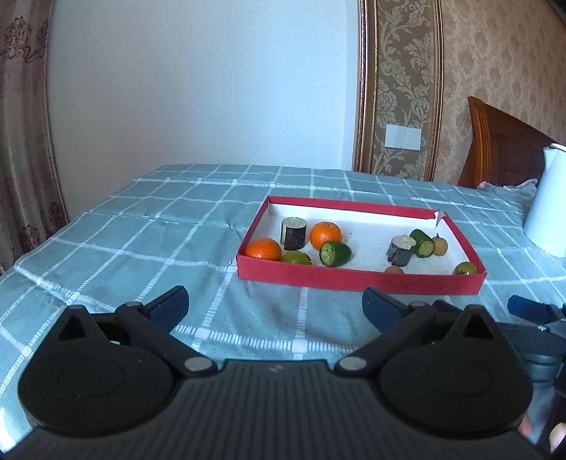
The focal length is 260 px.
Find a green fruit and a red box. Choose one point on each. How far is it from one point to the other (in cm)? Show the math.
Green fruit: at (299, 257), depth ≈ 29.0 cm
Red box: at (321, 277), depth ≈ 27.7 cm
Difference across the image ≈ 3.0 cm
Depth difference = 29.0 - 27.7 = 1.3 cm
Total distance = sqrt(difference across the image^2 + depth difference^2) = sqrt(3.0^2 + 1.3^2) = 3.3 cm
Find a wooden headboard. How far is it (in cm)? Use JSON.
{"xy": [496, 157], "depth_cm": 91.2}
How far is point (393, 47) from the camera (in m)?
0.74
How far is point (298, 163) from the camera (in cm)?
97.9
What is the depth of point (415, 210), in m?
0.41
